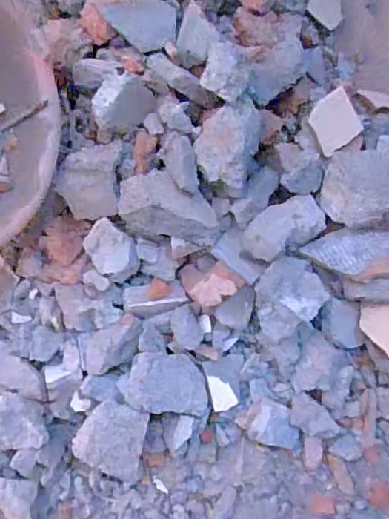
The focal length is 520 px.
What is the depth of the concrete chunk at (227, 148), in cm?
43.8
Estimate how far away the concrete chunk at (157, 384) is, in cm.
45.7
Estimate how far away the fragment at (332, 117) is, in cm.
48.0
